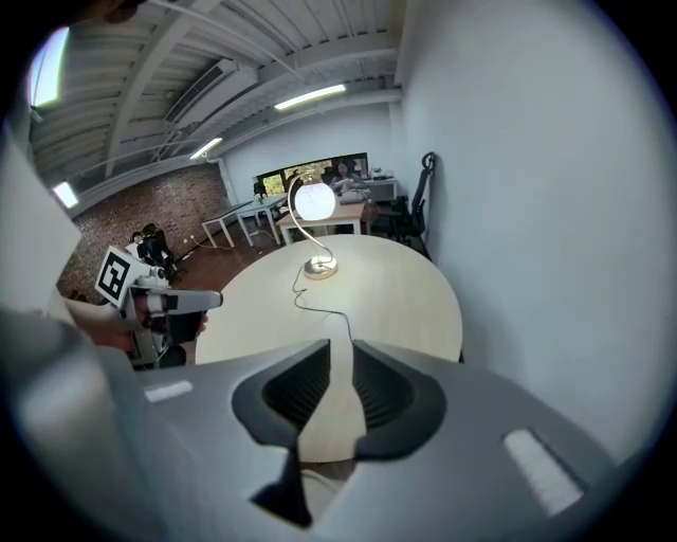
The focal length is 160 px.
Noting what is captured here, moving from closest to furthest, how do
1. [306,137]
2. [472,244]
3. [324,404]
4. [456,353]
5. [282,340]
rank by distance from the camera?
[324,404] < [456,353] < [282,340] < [472,244] < [306,137]

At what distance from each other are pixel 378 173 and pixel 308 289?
2936 mm

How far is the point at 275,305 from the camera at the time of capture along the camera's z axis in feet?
1.848

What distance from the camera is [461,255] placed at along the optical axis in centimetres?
93.8

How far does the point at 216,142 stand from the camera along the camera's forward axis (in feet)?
8.337

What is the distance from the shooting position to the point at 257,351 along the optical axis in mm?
410

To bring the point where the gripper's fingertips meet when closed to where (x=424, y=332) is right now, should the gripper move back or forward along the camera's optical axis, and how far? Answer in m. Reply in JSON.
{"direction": "forward", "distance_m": 0.278}

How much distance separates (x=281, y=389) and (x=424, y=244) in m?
2.219

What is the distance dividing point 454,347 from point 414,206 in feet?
4.659

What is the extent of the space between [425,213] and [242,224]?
10.638 ft

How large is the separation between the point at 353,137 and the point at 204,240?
5330mm

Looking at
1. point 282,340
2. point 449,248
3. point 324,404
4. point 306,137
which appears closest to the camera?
point 324,404

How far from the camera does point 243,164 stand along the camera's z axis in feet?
12.936

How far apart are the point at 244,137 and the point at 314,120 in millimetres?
1761

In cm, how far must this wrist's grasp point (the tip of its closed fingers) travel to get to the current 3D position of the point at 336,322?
37.5

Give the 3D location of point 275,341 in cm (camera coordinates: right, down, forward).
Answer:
(-19.2, 21.9, 43.6)

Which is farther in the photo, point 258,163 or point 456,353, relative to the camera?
point 258,163

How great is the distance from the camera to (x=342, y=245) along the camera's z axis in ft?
2.828

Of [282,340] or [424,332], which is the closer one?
[424,332]

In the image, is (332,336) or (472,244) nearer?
(332,336)

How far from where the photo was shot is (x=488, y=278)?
0.639 metres

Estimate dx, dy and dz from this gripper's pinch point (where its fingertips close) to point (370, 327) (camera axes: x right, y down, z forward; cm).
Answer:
(9.4, 11.5, 32.6)

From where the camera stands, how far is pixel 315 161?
3560 millimetres

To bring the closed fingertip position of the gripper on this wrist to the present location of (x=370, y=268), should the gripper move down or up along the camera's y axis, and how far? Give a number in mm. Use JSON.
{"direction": "up", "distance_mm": 52}

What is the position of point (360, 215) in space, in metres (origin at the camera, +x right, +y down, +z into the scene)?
(0.157, -0.409, 1.205)

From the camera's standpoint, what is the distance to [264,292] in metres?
0.630

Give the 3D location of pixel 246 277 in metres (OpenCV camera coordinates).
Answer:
(-0.470, 0.050, 0.744)
